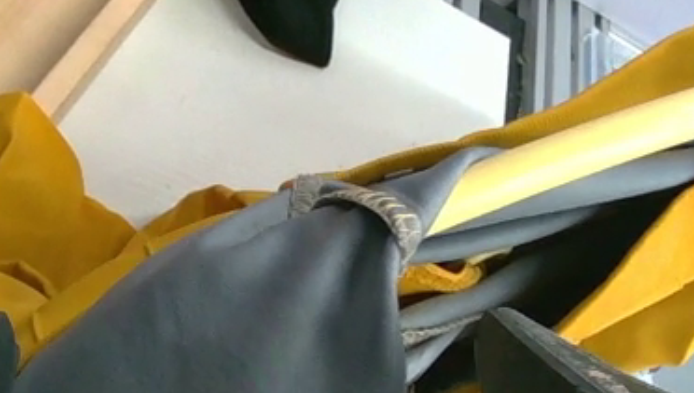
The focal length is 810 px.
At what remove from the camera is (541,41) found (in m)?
0.752

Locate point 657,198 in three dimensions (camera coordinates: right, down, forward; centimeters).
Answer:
(9.0, 0.1, 24.7)

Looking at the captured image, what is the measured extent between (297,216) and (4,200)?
256 mm

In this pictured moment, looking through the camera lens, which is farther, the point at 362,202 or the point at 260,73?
the point at 260,73

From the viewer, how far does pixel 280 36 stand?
0.572 meters

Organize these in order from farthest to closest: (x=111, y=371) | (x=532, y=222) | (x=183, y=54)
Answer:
(x=183, y=54) > (x=532, y=222) > (x=111, y=371)

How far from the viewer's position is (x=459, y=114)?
0.660 metres

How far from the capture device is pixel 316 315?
0.154m

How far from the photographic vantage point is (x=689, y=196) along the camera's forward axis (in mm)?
244

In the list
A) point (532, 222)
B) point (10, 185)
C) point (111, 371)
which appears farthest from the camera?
point (10, 185)

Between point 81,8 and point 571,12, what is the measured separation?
0.484 metres

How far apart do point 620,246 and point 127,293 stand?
15.2 centimetres

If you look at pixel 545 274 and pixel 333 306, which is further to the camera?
pixel 545 274

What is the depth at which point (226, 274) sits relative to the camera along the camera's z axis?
0.525 ft

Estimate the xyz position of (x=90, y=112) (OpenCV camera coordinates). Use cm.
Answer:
(-15.8, -5.2, 48.2)

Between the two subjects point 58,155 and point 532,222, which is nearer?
point 532,222

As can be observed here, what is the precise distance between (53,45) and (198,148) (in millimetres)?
110

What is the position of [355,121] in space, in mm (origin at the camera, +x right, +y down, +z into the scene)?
(4, -54, 596)

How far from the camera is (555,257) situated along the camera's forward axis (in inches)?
9.70

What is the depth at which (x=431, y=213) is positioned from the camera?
16.6 cm

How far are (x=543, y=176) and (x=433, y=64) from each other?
0.500 meters

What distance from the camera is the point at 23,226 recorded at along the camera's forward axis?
1.253ft
